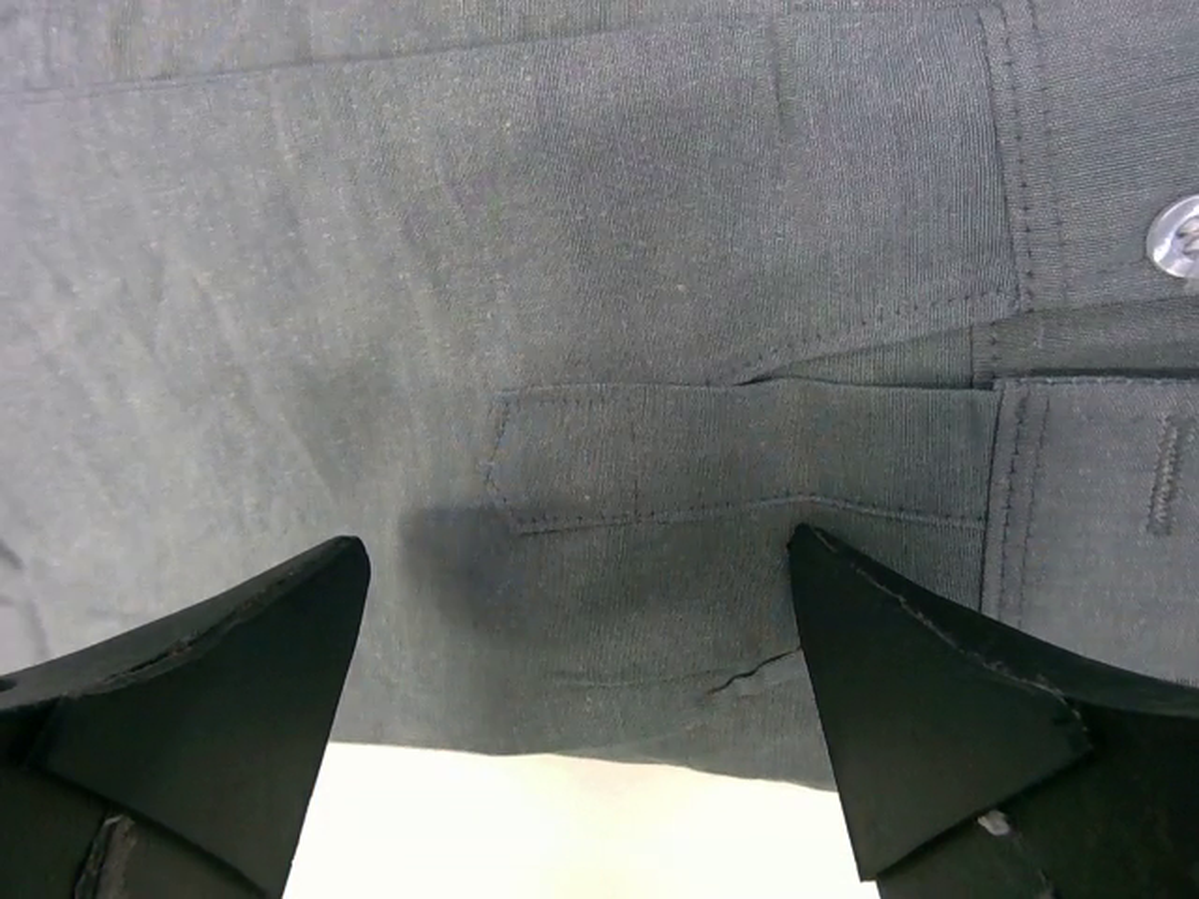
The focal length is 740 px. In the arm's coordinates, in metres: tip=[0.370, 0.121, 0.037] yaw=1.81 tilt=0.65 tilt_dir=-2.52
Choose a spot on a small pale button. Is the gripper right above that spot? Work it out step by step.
Small pale button: at (1171, 242)
Spot straight below the gripper: (578, 548)
Offset right in the image ≈ 0.093 m
Offset up in the image ≈ 0.059 m
Image right, in the arm's axes = (cos(yaw), sin(yaw)) = (cos(1.81), sin(1.81)) = (-0.237, 0.972)
Image up, in the arm's axes = (-sin(yaw), cos(yaw)) = (-0.972, -0.237)
Move = offset right · image right + offset up · image up = 0.093 · (-0.237, 0.972) + 0.059 · (-0.972, -0.237) = (-0.079, 0.076) m
Goal = tip + move = (0.370, 0.121) + (-0.079, 0.076) = (0.291, 0.197) m
Length of the move = √((-0.079)² + 0.076²) = 0.110 m
Lined up (within 0.02 m)? 0.110 ≥ 0.02, so no
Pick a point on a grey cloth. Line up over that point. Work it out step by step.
Grey cloth: at (555, 298)
Spot straight below the gripper: (578, 548)
Offset right in the image ≈ -0.003 m
Offset up in the image ≈ 0.049 m
Image right, in the arm's axes = (cos(yaw), sin(yaw)) = (cos(1.81), sin(1.81)) = (-0.237, 0.972)
Image up, in the arm's axes = (-sin(yaw), cos(yaw)) = (-0.972, -0.237)
Move = offset right · image right + offset up · image up = -0.003 · (-0.237, 0.972) + 0.049 · (-0.972, -0.237) = (-0.047, -0.015) m
Goal = tip + move = (0.370, 0.121) + (-0.047, -0.015) = (0.323, 0.106) m
Length of the move = √((-0.047)² + (-0.015)²) = 0.049 m
Already lined up (within 0.02 m)? 0.049 ≥ 0.02, so no
